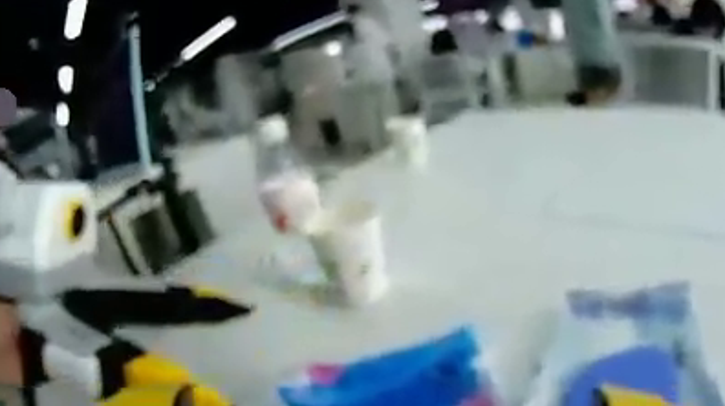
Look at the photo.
[request] If this photo were flipped horizontally, which side of the thin white strip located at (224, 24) would the paper cup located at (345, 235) appear on, right or left?
a) right b) left
[reply] b
[request] If the robot finishes with the thin white strip and moves on to the paper cup, is its sideways motion in the image to the right or left?
a) left b) right
[reply] b
[request] If this photo were flipped upside down, would the paper cup appear above the thin white strip?
a) no b) yes
[reply] b
